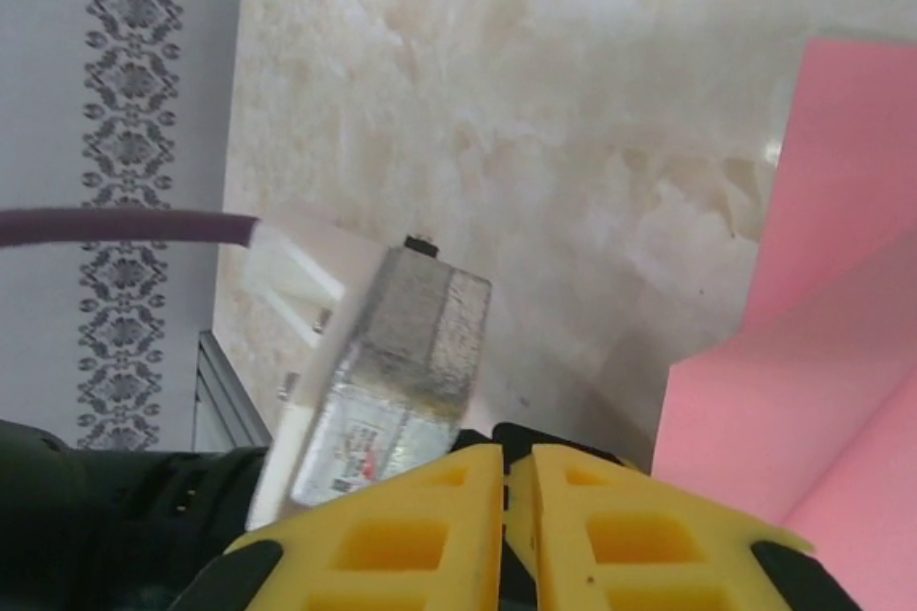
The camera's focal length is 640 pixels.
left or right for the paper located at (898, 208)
For alignment with the paper located at (898, 208), the direction of travel is right.
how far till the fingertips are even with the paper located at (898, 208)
The forward offset of the paper located at (898, 208) from the gripper's fingertips along the tool axis is 2.2 inches.
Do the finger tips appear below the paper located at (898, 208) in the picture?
Yes.
